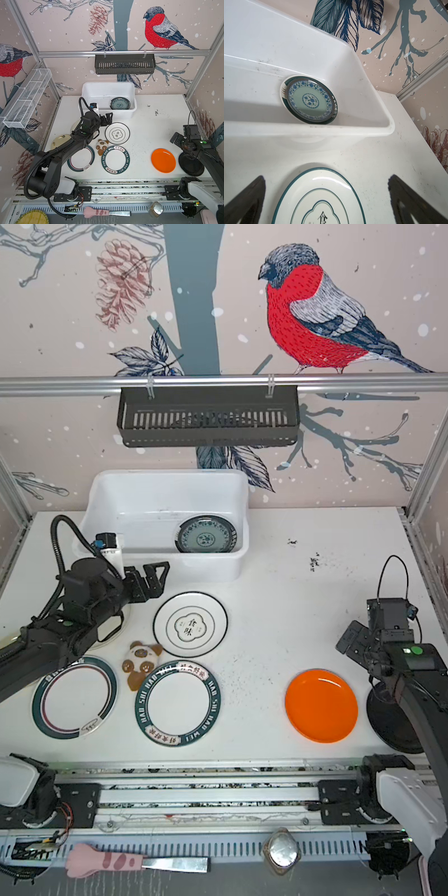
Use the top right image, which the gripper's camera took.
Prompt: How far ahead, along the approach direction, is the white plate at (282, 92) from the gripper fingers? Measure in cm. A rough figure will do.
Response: 26 centimeters

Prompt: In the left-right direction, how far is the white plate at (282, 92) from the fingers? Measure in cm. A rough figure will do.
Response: Left 11 centimeters

